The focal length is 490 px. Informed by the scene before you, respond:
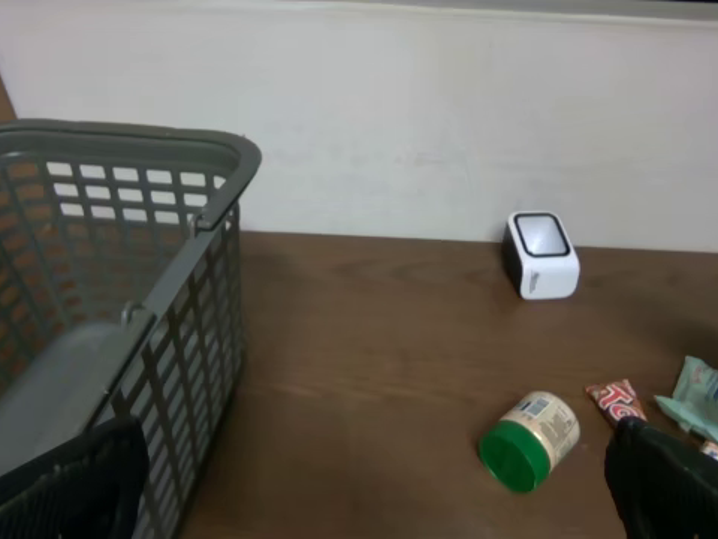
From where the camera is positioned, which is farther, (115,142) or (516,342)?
(516,342)

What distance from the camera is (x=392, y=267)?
0.766m

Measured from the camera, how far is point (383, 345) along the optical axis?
0.631 metres

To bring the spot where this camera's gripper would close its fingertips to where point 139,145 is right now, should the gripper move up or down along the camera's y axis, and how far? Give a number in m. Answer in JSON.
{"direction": "up", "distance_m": 0.150}

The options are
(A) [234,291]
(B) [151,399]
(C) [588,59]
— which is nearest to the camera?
(B) [151,399]

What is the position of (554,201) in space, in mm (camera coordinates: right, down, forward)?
(322, -112, 789)

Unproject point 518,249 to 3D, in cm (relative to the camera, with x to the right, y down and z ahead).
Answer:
(23.2, -2.9, 70.0)

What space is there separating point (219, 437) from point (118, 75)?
0.528 m

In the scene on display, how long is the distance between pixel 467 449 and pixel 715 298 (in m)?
0.495

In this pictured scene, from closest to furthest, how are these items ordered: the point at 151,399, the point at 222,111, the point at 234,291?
the point at 151,399, the point at 234,291, the point at 222,111

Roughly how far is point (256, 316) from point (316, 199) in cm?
23.4

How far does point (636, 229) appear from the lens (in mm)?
815

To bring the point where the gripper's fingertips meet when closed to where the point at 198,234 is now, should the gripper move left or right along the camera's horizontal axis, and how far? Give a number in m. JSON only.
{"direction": "left", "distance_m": 0.110}

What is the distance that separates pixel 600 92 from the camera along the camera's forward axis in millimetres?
681

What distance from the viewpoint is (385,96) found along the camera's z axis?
0.700 m

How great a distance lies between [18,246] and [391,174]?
1.635 ft

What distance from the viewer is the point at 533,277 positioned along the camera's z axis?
685 mm

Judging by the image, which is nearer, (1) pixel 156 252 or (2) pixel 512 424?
(2) pixel 512 424

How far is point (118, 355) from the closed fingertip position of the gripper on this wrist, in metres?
0.191

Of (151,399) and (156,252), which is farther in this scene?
(156,252)

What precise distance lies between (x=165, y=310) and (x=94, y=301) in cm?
38.7

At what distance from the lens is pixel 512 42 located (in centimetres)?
64.9

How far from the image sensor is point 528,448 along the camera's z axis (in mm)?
447

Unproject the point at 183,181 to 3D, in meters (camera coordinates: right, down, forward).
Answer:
(-0.175, -0.087, 0.490)

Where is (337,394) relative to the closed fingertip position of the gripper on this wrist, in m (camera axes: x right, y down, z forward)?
(-0.027, 0.112, 0.473)

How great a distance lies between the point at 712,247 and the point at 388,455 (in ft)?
2.344

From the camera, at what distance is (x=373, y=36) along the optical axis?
2.142 ft
